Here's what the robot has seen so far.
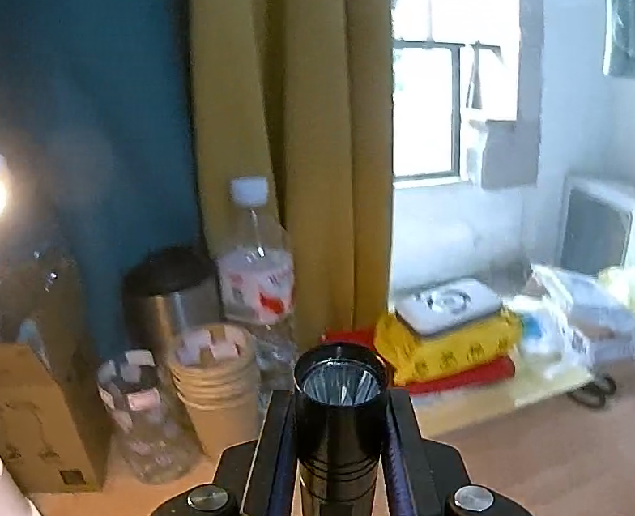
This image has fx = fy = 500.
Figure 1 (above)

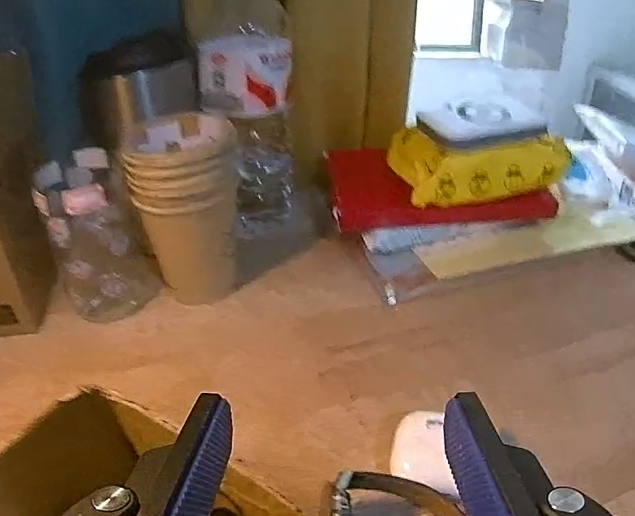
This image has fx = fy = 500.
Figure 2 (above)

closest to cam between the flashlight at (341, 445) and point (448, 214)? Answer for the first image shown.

The flashlight at (341, 445) is closest.

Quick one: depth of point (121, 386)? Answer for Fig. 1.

Looks like 361 mm.

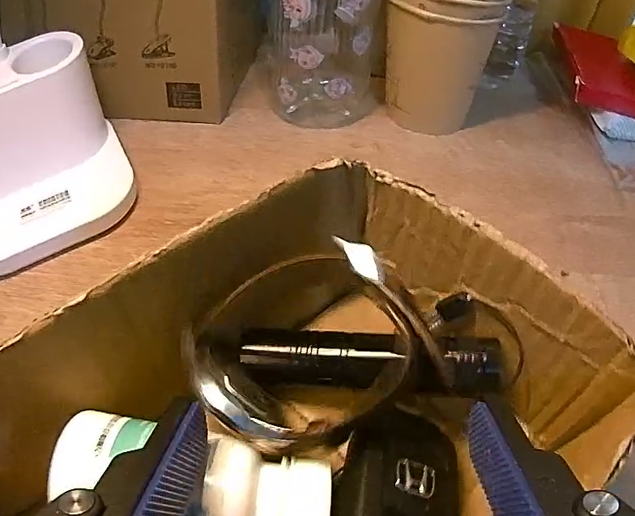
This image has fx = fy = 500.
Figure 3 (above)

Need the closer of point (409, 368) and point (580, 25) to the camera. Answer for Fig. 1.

That's point (409, 368).

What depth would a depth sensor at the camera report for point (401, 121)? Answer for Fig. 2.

Point (401, 121) sits about 433 mm away.

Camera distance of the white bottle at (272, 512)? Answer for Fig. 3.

Somewhere near 113 mm.

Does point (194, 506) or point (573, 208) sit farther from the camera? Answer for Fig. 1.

Point (573, 208) lies farther out.

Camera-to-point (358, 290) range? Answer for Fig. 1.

527 mm.

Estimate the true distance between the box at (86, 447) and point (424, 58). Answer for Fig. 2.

I get 2066 mm.

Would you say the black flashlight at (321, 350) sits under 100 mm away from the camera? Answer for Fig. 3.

No

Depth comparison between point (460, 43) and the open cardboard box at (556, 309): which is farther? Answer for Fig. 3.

Looks like point (460, 43).

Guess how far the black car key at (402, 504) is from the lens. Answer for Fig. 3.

Roughly 121 mm.

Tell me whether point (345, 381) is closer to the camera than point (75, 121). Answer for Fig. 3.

Yes

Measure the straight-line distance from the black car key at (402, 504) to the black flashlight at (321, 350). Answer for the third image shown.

Straight line: 57 mm.

